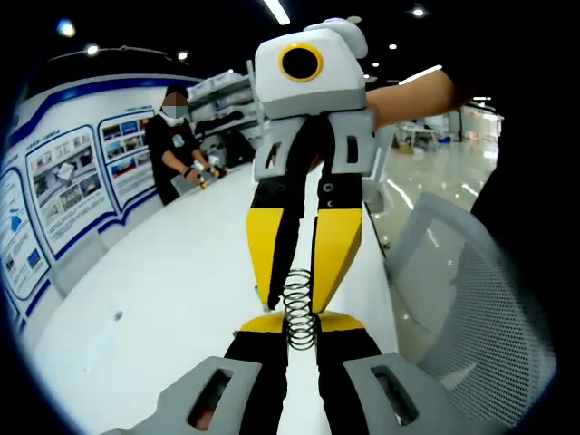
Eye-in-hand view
### In this image, is pixel (x=269, y=323) over 200 mm away from the camera? (yes/no)
No

### Depth-wise, pixel (x=211, y=85) or pixel (x=421, y=213): which comes first?
Pixel (x=421, y=213).

### Distance of pixel (x=430, y=145) from the lens in millimeters? Roughly is fine.
It's 3703 mm away.

### Nearer to camera: pixel (x=223, y=324), or pixel (x=197, y=292)?
Looks like pixel (x=223, y=324).

### How far does pixel (x=272, y=62) sit from pixel (x=223, y=324) in millimeters? Roughly is fine.
355 mm or so.

### please estimate depth for pixel (x=272, y=62)
(Unit: millimeters) Roughly is fine.
Approximately 92 mm.

### What is the Euclidean distance between pixel (x=197, y=292) and pixel (x=211, y=85) in millimeters? Roughly is fine.
I'd say 2674 mm.

### Report the point-to-point distance between pixel (x=421, y=213) and pixel (x=269, y=323). (Unit: millimeters) Roughly is fine.
301 mm or so.

